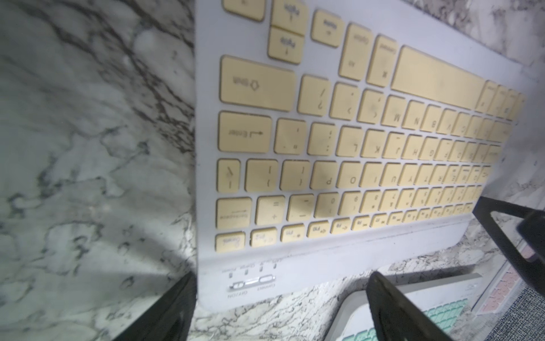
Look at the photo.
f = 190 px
Q: What's the spacing between the jaw tips and the pale yellow keypad at (385, 50)? Measure in cm.
A: 11.6 cm.
